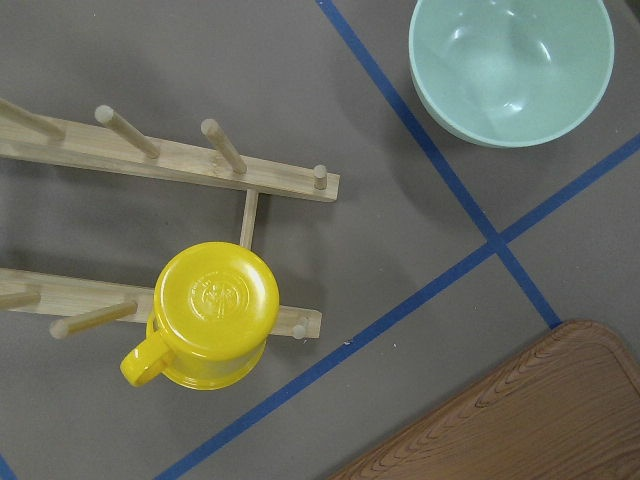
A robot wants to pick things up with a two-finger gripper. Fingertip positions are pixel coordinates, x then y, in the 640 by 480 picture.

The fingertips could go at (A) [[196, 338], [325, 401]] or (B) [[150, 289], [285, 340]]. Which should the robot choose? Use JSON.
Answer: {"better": "B", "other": "finger_hits_object"}

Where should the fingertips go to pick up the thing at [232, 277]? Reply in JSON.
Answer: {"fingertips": [[145, 292], [281, 355]]}

